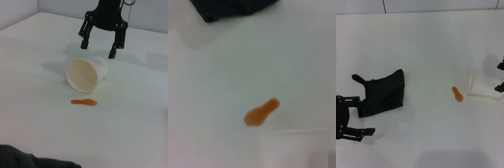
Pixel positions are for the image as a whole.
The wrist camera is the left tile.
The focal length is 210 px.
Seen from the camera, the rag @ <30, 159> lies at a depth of 27.0 cm.
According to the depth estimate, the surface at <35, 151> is 30.1 cm from the camera.
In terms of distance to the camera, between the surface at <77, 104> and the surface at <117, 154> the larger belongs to the surface at <77, 104>.
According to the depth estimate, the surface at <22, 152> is 28.1 cm from the camera.
